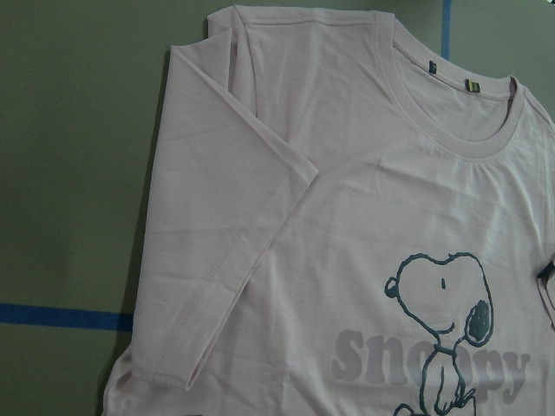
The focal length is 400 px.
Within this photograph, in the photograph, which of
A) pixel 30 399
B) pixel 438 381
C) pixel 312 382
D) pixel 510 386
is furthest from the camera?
pixel 510 386

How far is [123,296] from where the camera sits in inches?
9.43

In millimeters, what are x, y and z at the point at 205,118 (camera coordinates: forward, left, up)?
(275, 50, 63)

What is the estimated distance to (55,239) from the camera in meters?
0.228

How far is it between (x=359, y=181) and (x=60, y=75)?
0.219 m

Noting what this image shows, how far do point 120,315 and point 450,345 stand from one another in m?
0.261

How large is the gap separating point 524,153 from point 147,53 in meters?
0.373

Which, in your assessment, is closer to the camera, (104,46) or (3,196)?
(3,196)

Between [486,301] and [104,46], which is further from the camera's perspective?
[486,301]

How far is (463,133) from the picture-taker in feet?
1.247

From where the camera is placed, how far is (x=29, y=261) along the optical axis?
22.1 centimetres

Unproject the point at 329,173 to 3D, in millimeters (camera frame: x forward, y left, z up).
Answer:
(311, -40, 28)

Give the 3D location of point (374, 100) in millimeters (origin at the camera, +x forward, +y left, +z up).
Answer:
(341, -81, 92)

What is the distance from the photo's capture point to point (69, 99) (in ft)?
0.795

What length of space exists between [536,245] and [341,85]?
0.257 m

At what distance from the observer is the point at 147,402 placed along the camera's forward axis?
0.770 ft

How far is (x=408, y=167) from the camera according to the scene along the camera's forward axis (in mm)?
344

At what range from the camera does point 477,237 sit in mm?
367

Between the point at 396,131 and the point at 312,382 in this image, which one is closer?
the point at 312,382

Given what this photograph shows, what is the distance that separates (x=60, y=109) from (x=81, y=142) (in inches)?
0.90

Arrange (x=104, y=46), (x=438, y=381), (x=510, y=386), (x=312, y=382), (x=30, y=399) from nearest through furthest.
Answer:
1. (x=30, y=399)
2. (x=104, y=46)
3. (x=312, y=382)
4. (x=438, y=381)
5. (x=510, y=386)

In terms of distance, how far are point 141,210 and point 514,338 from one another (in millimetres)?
344

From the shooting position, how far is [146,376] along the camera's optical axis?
0.228 m
